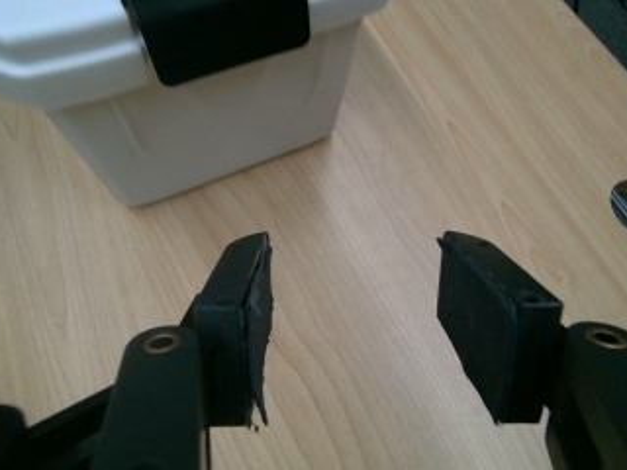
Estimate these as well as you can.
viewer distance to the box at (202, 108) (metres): 0.217
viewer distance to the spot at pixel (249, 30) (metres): 0.168
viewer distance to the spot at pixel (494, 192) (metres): 0.302
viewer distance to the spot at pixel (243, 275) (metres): 0.081
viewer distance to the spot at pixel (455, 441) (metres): 0.237
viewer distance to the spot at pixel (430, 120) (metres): 0.321
